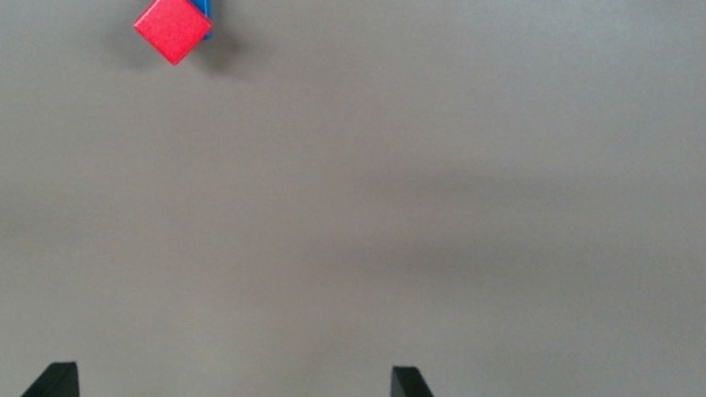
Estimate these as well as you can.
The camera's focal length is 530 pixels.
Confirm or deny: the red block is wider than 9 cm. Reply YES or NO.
NO
